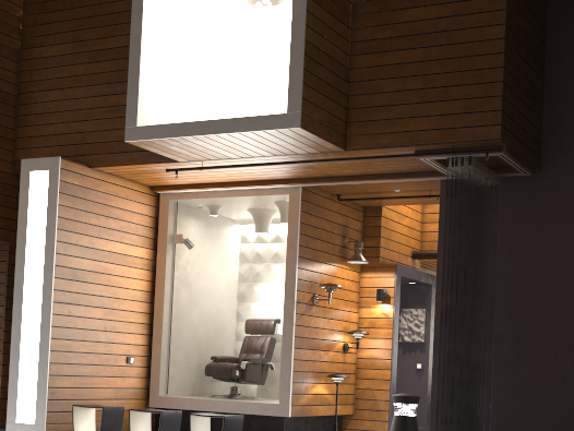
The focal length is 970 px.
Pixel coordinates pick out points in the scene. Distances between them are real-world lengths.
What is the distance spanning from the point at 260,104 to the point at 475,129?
3.03m

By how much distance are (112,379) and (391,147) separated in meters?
4.49

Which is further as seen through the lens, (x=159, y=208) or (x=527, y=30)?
(x=159, y=208)

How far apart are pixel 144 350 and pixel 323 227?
2698 mm

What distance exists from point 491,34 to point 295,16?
1823 millimetres

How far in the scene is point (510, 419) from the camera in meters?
9.84

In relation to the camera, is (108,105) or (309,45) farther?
(108,105)

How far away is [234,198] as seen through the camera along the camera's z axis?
11.9 meters

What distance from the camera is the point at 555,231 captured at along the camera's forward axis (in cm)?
995

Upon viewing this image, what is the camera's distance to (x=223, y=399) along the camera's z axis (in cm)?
1161

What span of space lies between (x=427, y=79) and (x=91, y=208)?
4239 mm

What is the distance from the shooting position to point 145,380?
12.0m

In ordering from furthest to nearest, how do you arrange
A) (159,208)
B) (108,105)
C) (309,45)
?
(159,208) → (108,105) → (309,45)

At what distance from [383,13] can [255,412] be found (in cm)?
469

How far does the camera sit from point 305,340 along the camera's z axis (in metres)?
11.4

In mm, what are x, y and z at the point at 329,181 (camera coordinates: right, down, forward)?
(477, -375, 11038)

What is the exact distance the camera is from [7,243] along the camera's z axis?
38.8 feet

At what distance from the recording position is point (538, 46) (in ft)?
33.2

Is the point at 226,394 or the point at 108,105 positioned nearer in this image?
the point at 108,105

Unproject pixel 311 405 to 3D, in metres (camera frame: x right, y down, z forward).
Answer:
(0.29, 2.28, 11.50)

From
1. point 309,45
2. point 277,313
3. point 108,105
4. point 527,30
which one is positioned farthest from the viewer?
point 277,313

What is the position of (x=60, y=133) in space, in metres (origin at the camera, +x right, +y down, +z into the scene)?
(-2.62, -0.93, 11.66)

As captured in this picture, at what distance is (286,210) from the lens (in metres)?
12.0
